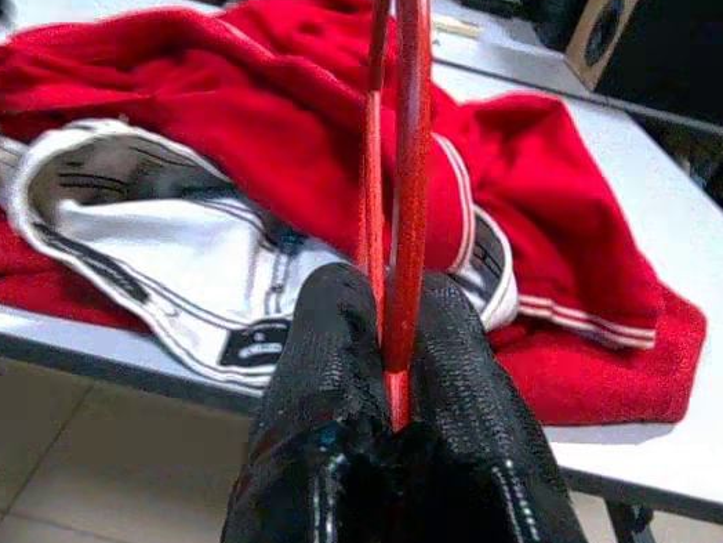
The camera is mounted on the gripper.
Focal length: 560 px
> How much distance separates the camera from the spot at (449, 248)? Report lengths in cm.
About 25.3cm.
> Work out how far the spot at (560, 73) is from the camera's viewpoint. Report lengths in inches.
About 37.4in.
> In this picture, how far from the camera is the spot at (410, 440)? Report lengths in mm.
About 61mm.
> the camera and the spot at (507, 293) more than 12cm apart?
Yes.
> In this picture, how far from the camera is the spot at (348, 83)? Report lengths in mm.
About 278mm.
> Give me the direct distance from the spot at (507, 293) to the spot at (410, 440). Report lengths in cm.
About 21.3cm.
